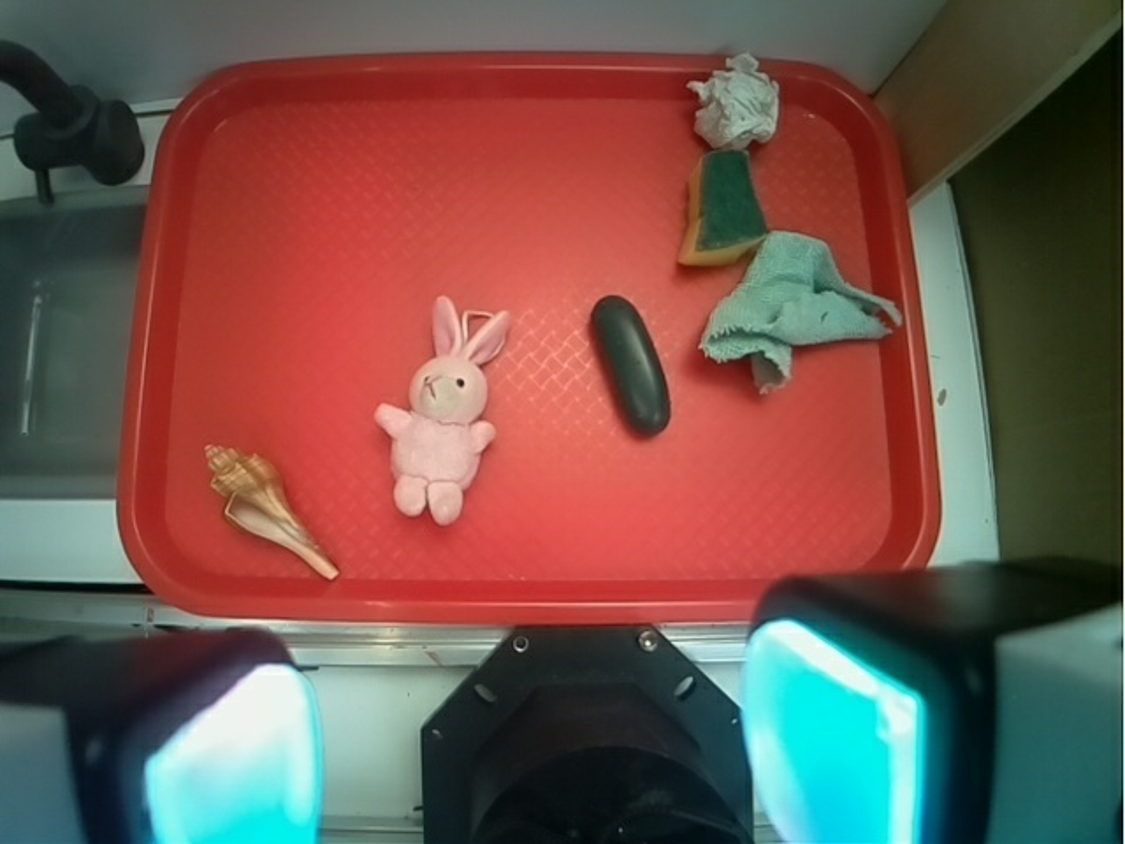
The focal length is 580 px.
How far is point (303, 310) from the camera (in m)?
0.300
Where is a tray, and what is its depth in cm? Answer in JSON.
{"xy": [319, 196], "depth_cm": 30.8}
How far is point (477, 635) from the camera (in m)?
0.283
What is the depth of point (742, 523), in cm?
29.4
